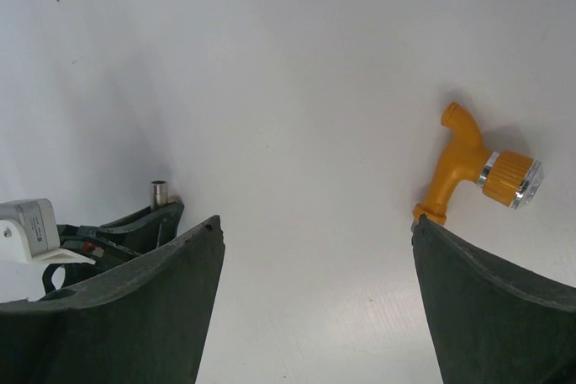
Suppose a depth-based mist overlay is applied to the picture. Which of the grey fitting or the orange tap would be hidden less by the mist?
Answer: The orange tap
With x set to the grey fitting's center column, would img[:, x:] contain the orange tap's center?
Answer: Yes
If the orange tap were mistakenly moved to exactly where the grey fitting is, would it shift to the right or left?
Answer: Left
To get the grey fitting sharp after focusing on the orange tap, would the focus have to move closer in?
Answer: No
